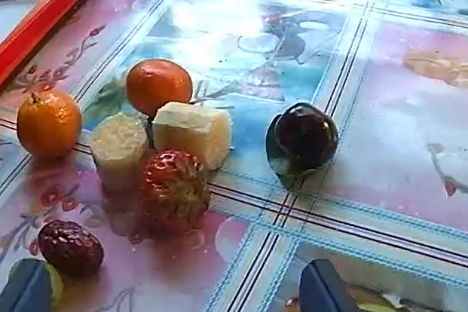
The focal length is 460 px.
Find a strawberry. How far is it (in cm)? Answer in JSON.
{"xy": [175, 197], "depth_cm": 17.6}
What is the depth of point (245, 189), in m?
0.20
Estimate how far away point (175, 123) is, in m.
0.20
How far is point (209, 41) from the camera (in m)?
0.27
